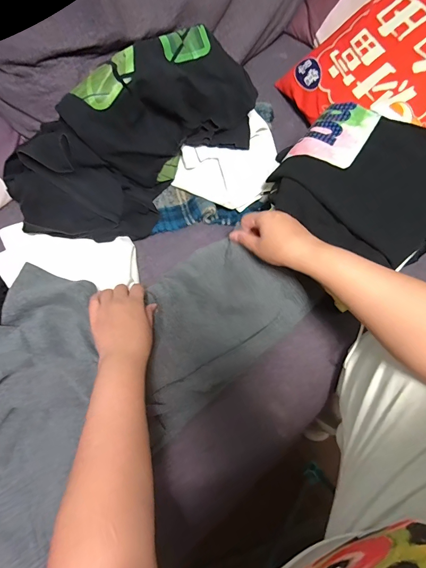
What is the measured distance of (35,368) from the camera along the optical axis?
1.423 ft

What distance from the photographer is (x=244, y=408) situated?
50.4 centimetres

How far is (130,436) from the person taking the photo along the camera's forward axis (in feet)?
1.022

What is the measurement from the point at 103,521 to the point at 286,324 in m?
0.359

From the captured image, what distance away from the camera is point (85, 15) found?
20.29 inches

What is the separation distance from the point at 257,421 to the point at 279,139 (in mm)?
569

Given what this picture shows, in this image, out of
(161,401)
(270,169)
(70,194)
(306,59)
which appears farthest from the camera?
(306,59)

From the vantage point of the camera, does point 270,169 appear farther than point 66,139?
Yes

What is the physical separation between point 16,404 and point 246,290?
383 millimetres

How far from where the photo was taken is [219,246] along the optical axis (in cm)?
53.6

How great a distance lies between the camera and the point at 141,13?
1.824 feet

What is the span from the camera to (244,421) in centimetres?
50.0

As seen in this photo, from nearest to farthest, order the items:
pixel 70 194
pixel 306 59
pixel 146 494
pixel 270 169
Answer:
pixel 146 494
pixel 70 194
pixel 270 169
pixel 306 59

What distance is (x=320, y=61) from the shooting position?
652mm

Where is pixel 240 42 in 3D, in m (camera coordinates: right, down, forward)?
(0.057, -0.503, 0.680)

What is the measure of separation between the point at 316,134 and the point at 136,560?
22.84 inches

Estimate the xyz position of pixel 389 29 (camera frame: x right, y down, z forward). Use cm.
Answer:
(31.7, -45.5, 58.9)

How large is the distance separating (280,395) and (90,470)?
0.333m

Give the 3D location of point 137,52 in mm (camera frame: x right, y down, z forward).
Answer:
(-110, -339, 473)

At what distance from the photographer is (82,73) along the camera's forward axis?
554 mm

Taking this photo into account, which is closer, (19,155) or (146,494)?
(146,494)

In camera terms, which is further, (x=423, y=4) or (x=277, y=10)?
(x=277, y=10)

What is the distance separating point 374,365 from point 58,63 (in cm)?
68.8
